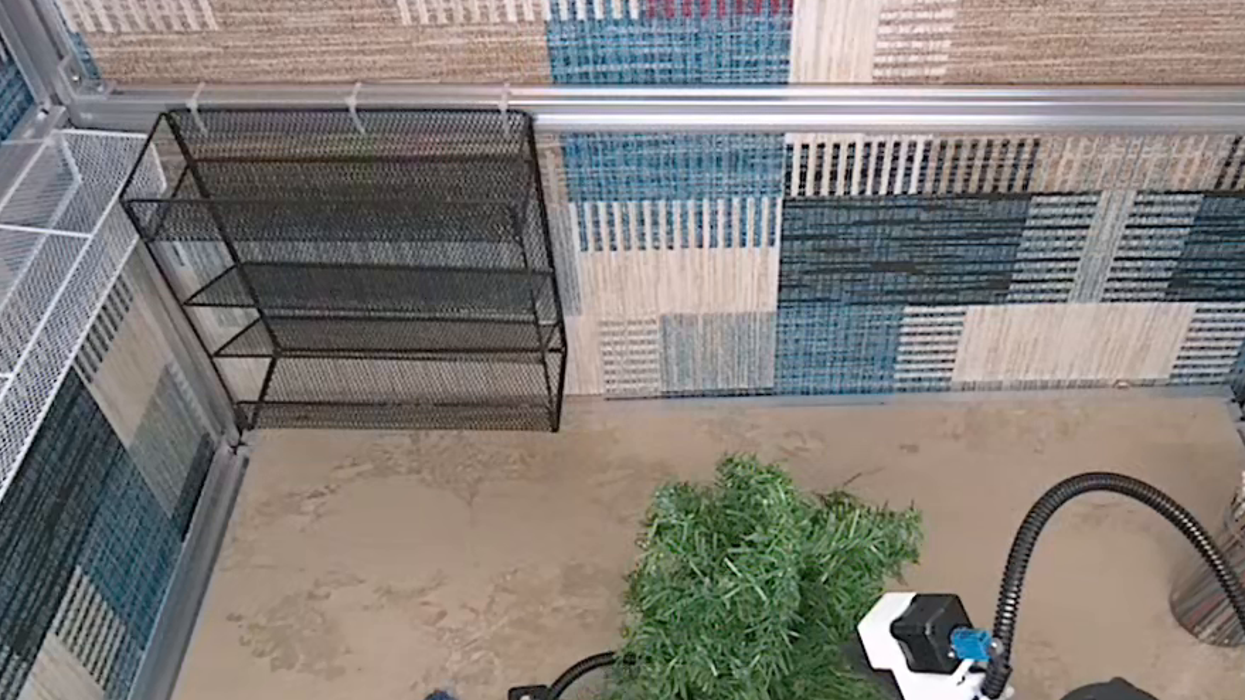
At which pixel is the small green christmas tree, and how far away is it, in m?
(749, 584), 0.641 m
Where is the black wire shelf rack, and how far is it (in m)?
(334, 268), 1.131 m
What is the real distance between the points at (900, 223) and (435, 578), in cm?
59.7
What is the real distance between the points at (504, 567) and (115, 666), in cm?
38.4
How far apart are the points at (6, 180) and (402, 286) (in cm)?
36.6
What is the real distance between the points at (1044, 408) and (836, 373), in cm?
24.1
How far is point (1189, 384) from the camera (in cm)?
127.1
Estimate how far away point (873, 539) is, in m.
0.709
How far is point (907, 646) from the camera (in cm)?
52.6
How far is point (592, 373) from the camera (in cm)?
124.4
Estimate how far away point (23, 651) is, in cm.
90.0
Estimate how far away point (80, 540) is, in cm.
98.8
